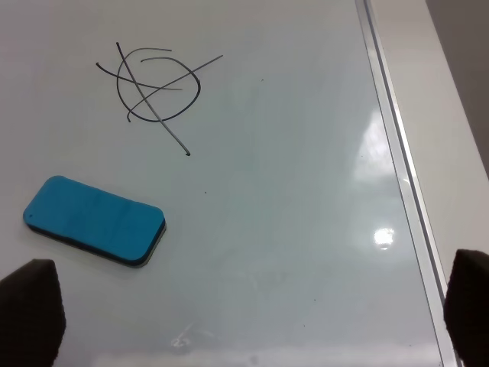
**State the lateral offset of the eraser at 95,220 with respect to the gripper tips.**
Roughly 12.4 cm to the left.

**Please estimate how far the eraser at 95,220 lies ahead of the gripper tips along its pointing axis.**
24.1 cm along the approach axis.

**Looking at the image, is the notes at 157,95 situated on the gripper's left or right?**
Going by the photo, left.

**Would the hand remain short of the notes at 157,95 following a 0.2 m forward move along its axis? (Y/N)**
Y.

